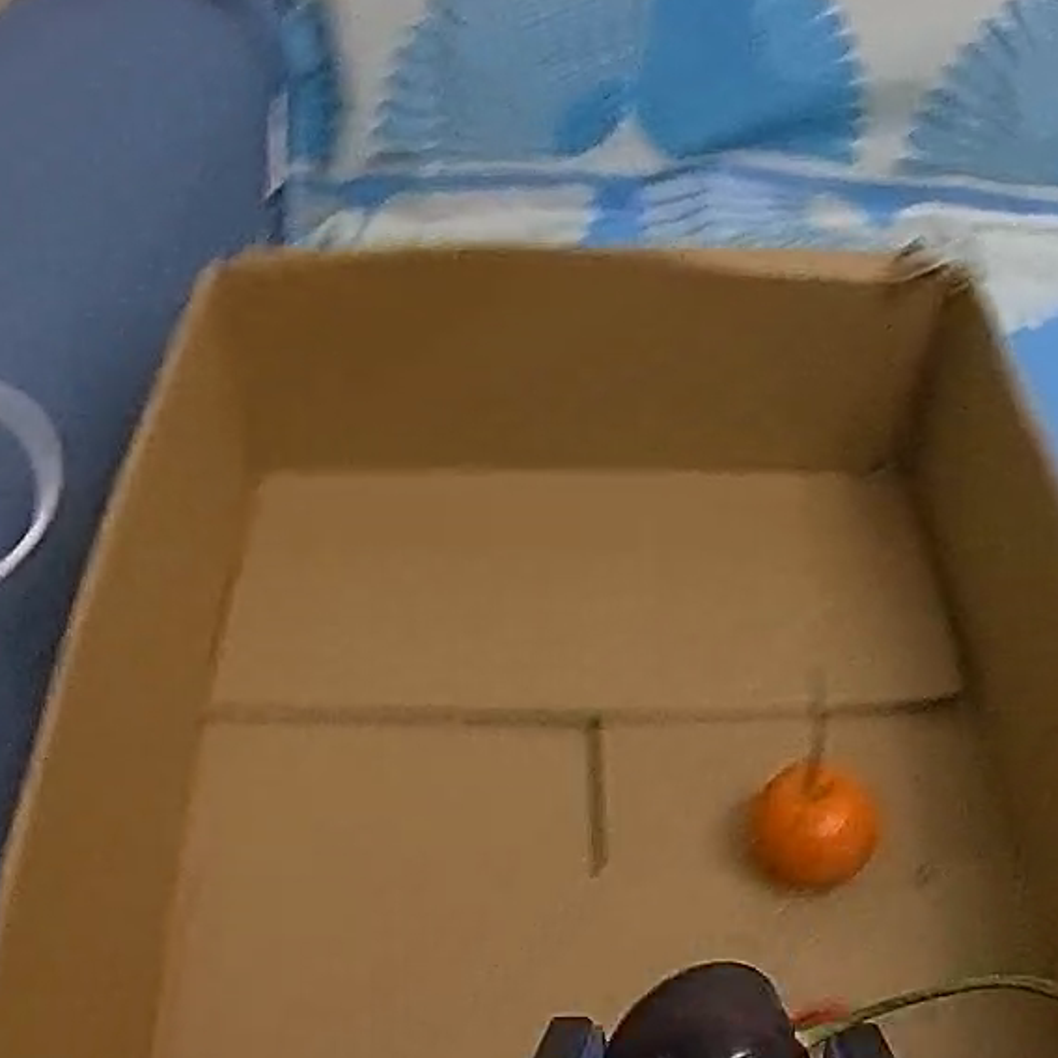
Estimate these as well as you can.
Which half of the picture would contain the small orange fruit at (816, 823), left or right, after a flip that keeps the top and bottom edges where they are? left
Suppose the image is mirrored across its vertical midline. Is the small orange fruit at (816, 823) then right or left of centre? left
